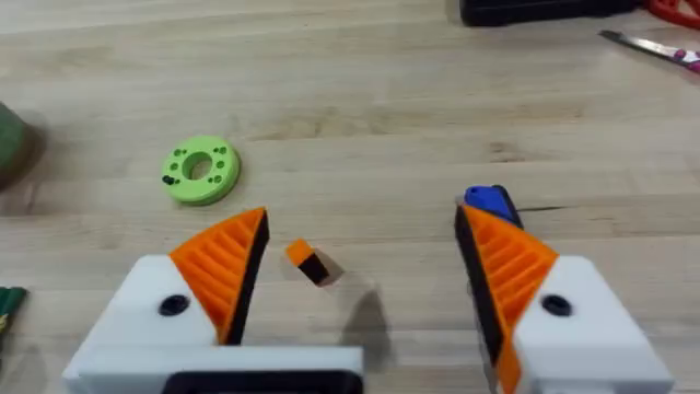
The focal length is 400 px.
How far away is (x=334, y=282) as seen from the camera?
1.370 ft

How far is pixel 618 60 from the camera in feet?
1.606

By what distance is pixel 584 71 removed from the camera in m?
0.489

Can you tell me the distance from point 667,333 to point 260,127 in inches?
18.87

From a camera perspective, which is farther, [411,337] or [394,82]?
[394,82]

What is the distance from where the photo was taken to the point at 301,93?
1.724ft

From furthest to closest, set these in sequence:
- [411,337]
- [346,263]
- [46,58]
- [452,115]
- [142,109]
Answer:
[46,58] → [142,109] → [452,115] → [346,263] → [411,337]

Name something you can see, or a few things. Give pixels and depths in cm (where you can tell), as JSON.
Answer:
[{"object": "lime-green ring disc", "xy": [199, 170]}, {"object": "blue screwdriver", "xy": [490, 203], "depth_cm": 39.7}]

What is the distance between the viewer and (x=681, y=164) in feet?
1.401

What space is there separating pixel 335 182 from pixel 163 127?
249 millimetres

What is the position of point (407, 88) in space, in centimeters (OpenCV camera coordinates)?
(6.7, -13.2, 50.9)

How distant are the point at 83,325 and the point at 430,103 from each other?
18.34 inches

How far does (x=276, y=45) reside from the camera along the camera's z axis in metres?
0.566

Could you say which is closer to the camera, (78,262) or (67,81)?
(78,262)

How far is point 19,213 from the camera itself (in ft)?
1.632

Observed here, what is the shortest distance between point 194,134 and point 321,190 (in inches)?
7.56

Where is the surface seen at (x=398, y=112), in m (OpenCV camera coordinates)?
(0.054, -0.098, 0.496)

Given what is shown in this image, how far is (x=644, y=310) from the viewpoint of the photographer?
0.373 m
